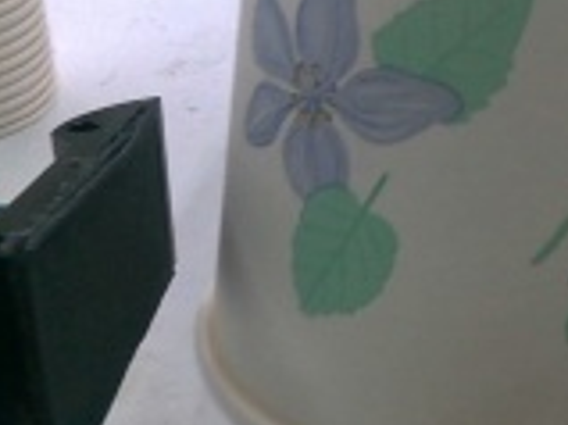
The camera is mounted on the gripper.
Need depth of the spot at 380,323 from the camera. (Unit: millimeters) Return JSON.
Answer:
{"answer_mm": 90}
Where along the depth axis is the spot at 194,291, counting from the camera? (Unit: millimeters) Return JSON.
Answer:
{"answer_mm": 241}
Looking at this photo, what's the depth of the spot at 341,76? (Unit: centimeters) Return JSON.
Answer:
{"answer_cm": 7.3}
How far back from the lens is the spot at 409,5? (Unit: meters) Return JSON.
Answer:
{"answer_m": 0.066}
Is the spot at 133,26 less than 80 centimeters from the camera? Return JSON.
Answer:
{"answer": true}
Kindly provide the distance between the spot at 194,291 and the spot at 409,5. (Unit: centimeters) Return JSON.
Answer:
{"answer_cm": 18.4}
